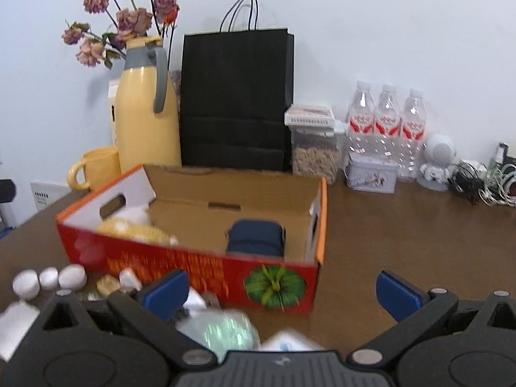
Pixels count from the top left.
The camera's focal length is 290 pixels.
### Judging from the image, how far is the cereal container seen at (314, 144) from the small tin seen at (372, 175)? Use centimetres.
14

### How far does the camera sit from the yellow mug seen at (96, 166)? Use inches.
21

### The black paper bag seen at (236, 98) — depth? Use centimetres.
60

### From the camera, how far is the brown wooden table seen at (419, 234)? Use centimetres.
44

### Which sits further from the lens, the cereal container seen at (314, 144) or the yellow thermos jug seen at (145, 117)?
cereal container

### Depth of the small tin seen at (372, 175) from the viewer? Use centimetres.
59

